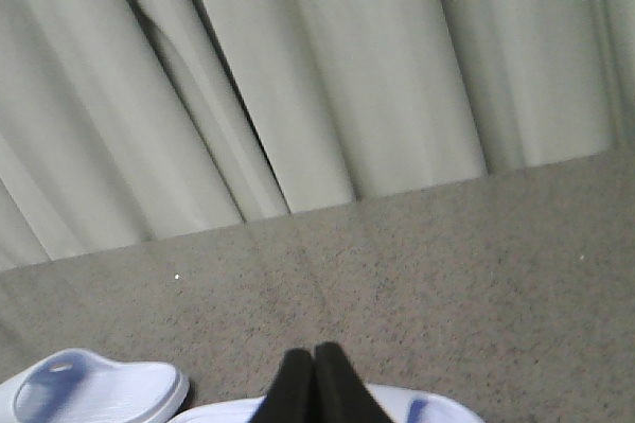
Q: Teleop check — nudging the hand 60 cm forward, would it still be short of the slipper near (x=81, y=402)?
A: No.
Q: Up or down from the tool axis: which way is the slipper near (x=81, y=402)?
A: Down.
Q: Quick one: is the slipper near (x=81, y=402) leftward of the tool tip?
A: Yes.
